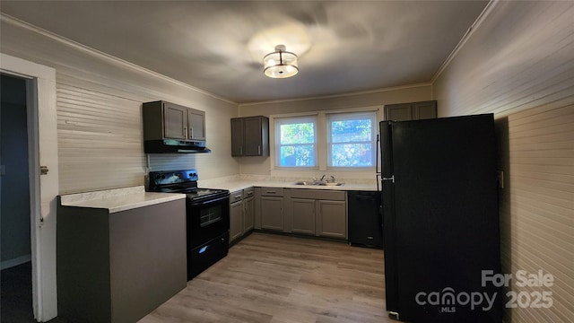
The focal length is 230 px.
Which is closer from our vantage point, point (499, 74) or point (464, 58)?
point (499, 74)

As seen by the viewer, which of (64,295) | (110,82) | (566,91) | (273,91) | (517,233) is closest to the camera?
(566,91)

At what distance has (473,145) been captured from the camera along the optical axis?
1.73m

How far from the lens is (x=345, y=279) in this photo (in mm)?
2604

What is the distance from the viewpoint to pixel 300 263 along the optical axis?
3010 mm

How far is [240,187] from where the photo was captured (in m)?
3.86

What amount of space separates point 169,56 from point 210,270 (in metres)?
2.56

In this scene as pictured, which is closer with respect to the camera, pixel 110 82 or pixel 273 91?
pixel 110 82

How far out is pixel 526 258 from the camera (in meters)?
1.49

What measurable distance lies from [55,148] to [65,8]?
1158mm

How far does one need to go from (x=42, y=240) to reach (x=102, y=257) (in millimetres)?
668

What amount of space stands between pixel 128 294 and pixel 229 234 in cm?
152

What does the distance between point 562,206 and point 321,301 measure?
1.88 meters

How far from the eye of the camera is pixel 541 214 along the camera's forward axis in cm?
136

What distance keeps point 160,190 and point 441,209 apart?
3.04m

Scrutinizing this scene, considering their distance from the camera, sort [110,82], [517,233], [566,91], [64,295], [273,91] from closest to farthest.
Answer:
[566,91]
[517,233]
[64,295]
[110,82]
[273,91]

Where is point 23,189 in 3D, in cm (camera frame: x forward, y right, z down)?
(313, -362, 39)

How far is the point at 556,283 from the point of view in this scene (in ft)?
4.09

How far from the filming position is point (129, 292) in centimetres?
194

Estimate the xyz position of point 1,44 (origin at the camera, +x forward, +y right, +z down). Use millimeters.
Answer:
(1765, -2215, -907)

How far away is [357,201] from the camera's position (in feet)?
11.6

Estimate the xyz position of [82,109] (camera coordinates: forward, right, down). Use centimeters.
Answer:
(226, -203, -52)
